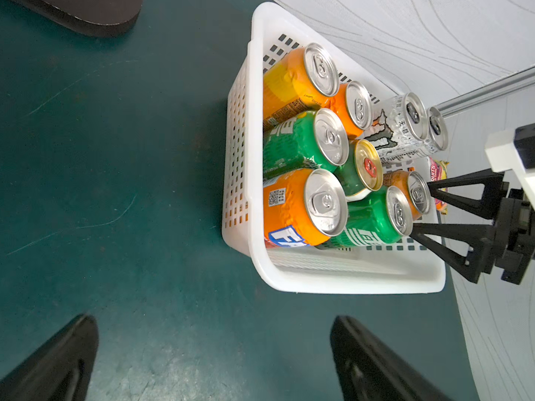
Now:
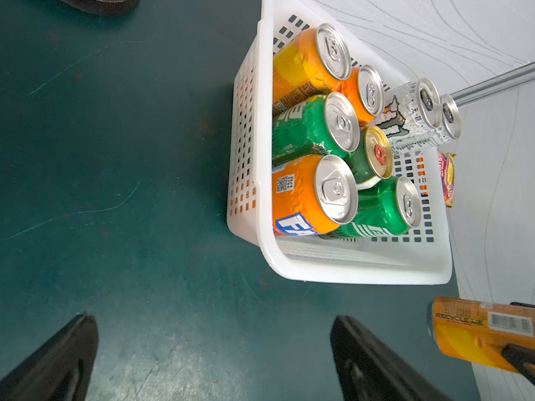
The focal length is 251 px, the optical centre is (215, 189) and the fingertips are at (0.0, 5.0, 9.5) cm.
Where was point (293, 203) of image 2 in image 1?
[285, 216]
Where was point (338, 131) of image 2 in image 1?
[327, 146]
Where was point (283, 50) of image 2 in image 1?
[274, 68]
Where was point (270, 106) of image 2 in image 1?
[261, 122]
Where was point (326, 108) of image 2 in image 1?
[315, 123]
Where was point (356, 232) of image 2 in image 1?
[350, 241]
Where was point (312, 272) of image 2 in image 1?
[304, 283]
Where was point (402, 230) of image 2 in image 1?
[395, 238]
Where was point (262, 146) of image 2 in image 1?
[253, 161]
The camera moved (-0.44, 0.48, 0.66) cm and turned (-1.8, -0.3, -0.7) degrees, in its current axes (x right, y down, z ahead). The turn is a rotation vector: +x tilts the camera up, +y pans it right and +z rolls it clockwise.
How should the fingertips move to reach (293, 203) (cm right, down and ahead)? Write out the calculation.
Match in image 1: (285, 216)
Lens distortion: small
Without the rotation = (285, 216) rotated by (1.8, 0.3, 0.7) degrees = (286, 209)
Disparity in x = 286 − 293 = -7 px, too small to triangulate
Depth by eye ≈ 20.0 cm
Right of the camera = (x − centre x) × depth ÷ focal length = (293 − 215) × 20.0 ÷ 251 = 6.2 cm
Down from the camera = (y − centre y) × depth ÷ focal length = (203 − 189) × 20.0 ÷ 251 = 1.1 cm
From the fingertips = (right, down, depth) − fingertips = (6.2, 1.1, 20.0) − (0.0, 5.0, 9.5) = (6.2, -3.9, 10.5) cm
Between the fingers? no
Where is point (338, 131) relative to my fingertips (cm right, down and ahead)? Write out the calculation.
Match in image 1: (327, 146)
Lens distortion: small
Without the rotation = (327, 146) rotated by (1.8, 0.3, 0.7) degrees = (330, 139)
Disparity in x = 330 − 338 = -8 px, too small to triangulate
Depth by eye ≈ 22.2 cm
Right of the camera ≈ 10.9 cm
Down from the camera ≈ -4.8 cm
From the fingertips = (right, down, depth) − fingertips = (10.9, -4.8, 22.2) − (0.0, 5.0, 9.5) = (10.9, -9.8, 12.7) cm
Between the fingers? no
